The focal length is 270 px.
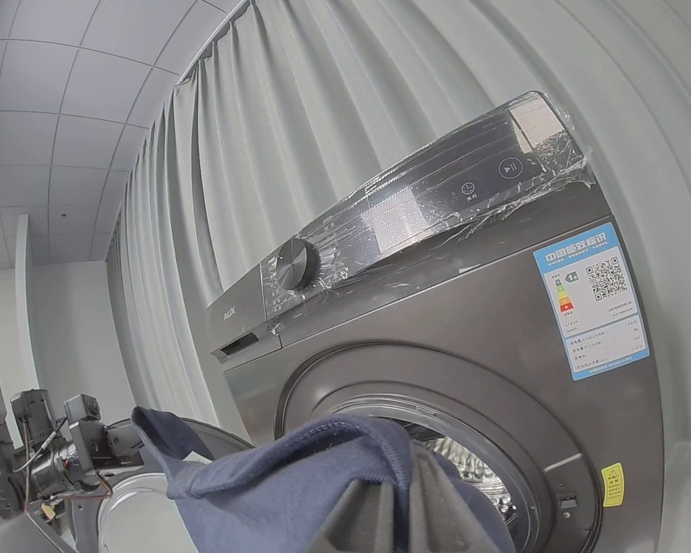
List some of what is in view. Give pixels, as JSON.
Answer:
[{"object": "navy blue T-shirt", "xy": [279, 498]}]

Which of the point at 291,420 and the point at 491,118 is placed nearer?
the point at 491,118

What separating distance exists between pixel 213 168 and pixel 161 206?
529 mm

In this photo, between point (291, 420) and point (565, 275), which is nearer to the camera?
point (565, 275)

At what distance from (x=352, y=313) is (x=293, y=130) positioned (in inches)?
41.51

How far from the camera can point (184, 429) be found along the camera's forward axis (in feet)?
1.121

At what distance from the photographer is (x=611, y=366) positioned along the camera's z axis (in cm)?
14.1

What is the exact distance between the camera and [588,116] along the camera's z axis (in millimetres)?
509

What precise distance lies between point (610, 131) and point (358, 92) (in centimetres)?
82.6

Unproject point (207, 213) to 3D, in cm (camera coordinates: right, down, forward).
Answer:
(-76.8, -35.6, 145.3)

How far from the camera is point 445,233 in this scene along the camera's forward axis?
0.715 ft

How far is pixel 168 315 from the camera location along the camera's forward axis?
1607 mm

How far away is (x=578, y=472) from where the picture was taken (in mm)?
151

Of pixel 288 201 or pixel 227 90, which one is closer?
pixel 288 201

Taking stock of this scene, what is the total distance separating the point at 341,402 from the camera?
1.047ft

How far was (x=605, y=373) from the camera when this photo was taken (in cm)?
14.4

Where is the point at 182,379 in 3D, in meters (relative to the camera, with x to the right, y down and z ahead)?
(-1.062, 0.620, 1.558)

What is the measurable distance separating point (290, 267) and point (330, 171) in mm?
785
